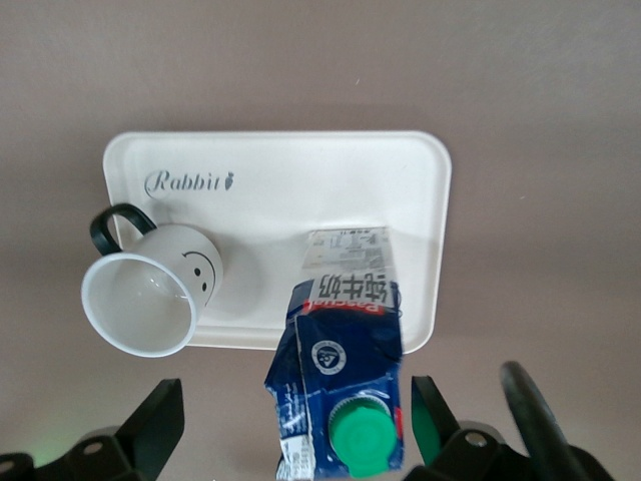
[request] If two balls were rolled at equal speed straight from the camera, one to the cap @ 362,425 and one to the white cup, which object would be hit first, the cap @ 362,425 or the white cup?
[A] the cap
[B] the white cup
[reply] [A]
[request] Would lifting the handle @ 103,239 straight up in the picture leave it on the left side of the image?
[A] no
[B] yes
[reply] [B]
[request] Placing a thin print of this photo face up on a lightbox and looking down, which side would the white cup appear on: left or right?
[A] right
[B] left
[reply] [B]
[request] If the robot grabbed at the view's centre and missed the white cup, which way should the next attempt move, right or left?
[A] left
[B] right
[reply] [A]
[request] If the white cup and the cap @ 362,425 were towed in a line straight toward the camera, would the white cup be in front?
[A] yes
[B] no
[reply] [B]
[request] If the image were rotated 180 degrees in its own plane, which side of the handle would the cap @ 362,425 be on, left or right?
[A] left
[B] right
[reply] [A]
